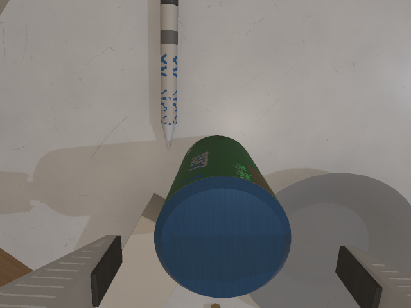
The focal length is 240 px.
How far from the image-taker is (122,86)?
0.214m

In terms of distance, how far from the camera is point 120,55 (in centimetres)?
20.8

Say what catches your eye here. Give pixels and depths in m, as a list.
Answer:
- plate [330,226]: 0.237 m
- can [222,222]: 0.109 m
- box [141,267]: 0.204 m
- marker [169,67]: 0.196 m

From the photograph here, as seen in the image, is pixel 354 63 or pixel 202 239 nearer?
pixel 202 239

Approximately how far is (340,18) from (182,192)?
198 millimetres

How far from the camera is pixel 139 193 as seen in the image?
9.38 inches

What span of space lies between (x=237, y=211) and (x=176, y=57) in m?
0.145

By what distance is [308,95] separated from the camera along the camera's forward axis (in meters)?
0.212

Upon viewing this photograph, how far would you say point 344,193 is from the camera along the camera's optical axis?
0.221 meters

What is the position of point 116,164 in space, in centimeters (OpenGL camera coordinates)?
(-8.7, -1.0, -23.2)

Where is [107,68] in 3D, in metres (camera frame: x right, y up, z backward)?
(-0.086, 0.075, -0.211)

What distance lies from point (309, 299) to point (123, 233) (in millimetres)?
207

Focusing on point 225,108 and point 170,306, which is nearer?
point 225,108

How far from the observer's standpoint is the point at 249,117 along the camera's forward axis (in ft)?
0.714

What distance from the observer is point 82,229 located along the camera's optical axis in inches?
9.82

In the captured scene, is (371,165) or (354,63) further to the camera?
(371,165)

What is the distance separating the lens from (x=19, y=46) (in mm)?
208

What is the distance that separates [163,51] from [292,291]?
26.6 centimetres
